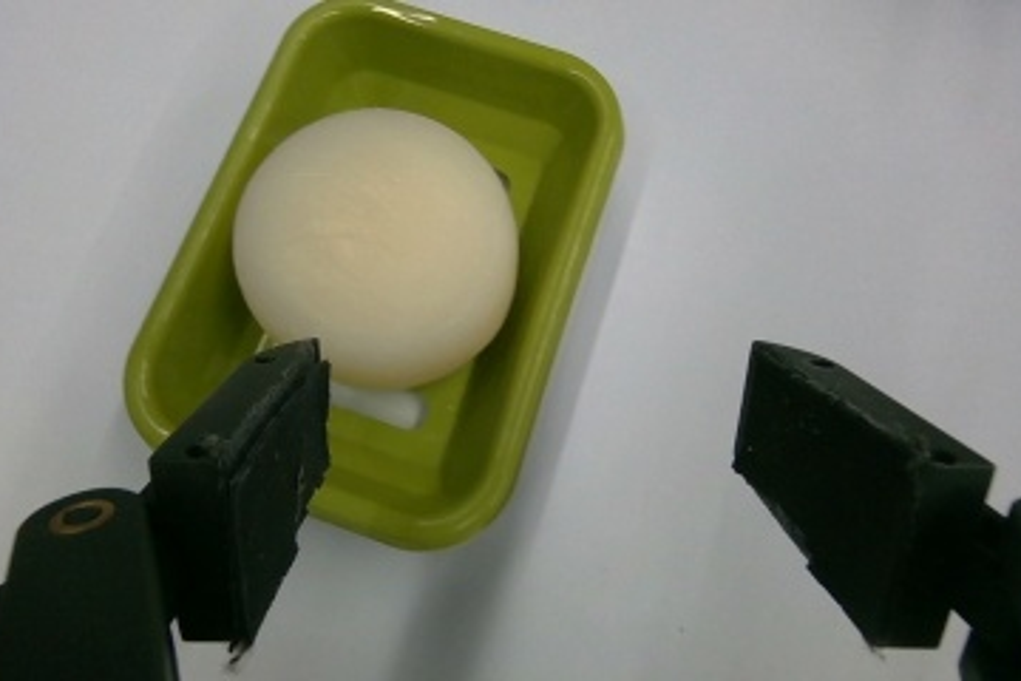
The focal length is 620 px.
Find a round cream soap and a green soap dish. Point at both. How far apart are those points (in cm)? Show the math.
Round cream soap: at (375, 228), depth: about 13.5 cm
Green soap dish: at (418, 486), depth: about 15.8 cm
Offset across the image: about 6.3 cm
Depth offset = 15.8 - 13.5 = 2.3 cm
Distance = sqrt(offset across the image^2 + depth offset^2) = sqrt(6.3^2 + 2.3^2) = 6.7 cm
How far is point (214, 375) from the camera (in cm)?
16.1
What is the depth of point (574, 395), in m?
0.175
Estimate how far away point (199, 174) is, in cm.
18.8
